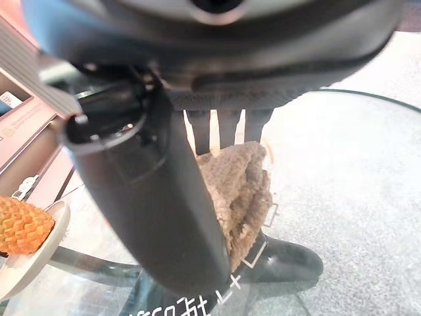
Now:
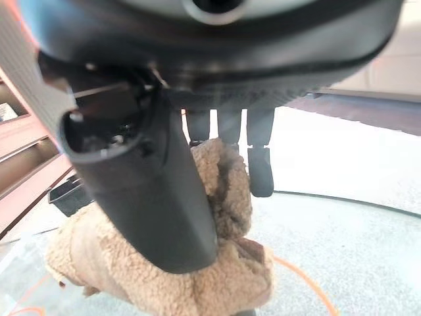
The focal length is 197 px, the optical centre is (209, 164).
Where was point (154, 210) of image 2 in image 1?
on the gripper
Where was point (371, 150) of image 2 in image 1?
hidden
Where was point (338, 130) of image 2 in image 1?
hidden
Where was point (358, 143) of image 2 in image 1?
hidden
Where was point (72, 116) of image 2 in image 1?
on the gripper
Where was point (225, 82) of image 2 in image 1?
on the gripper
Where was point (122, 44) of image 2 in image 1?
on the gripper
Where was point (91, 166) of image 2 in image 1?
on the gripper
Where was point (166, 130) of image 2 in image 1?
on the gripper
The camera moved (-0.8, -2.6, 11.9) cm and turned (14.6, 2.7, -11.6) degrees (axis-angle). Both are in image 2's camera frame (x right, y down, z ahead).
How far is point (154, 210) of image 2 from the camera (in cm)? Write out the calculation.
Same point in image 1: it moves with the camera, so can't triangulate
Estimated depth ≈ 5.9 cm
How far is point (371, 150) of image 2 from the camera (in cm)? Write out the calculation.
Same point in image 1: hidden, so can't triangulate
Estimated depth ≈ 68.4 cm
